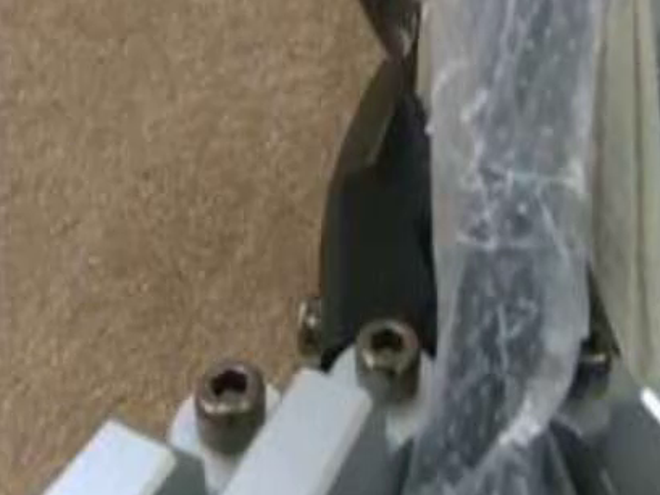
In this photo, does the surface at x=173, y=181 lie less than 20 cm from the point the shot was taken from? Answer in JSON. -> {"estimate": false}
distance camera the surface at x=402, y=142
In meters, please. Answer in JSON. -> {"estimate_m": 0.123}
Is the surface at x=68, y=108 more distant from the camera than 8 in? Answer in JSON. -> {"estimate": true}
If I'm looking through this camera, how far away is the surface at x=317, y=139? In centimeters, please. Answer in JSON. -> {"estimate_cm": 35.2}
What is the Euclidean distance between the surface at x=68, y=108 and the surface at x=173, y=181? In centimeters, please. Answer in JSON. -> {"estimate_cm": 5.5}
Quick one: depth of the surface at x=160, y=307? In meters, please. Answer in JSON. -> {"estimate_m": 0.336}
